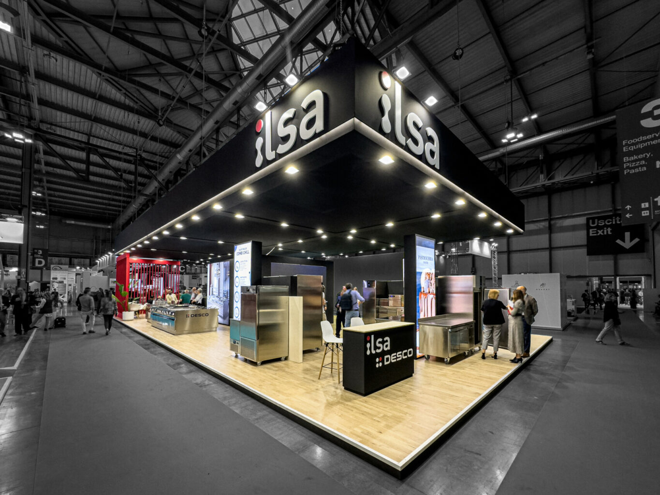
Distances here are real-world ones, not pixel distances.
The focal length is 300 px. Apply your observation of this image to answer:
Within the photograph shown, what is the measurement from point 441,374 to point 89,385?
5582mm

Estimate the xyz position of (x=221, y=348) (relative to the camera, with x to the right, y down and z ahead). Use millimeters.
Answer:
(-2566, 2392, 7173)

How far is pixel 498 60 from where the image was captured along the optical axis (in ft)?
25.9

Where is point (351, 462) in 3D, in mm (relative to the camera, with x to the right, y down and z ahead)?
(189, 1909, 2681)

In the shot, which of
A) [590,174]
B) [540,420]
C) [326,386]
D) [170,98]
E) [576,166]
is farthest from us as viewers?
[576,166]

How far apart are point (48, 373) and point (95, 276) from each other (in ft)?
56.7

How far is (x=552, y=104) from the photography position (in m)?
9.94

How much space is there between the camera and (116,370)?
17.7 feet

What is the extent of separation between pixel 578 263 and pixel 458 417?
17987mm

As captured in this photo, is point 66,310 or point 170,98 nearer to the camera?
point 170,98

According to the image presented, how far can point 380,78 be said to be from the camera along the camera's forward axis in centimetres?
284

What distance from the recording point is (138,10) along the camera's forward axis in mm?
6482

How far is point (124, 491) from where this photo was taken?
7.39 feet

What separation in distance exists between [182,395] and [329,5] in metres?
6.53

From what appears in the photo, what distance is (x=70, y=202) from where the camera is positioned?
73.2ft

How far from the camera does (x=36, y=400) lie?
406cm

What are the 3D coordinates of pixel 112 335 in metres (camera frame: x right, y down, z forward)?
(-6.56, 2.65, 9.14)

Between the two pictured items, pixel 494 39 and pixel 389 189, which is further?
pixel 494 39

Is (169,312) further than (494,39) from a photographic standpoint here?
Yes

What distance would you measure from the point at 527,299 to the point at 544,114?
7820mm

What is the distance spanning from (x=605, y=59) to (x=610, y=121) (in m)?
2.56

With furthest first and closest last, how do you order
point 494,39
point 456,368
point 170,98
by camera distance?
1. point 170,98
2. point 494,39
3. point 456,368

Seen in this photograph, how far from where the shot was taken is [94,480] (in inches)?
93.7
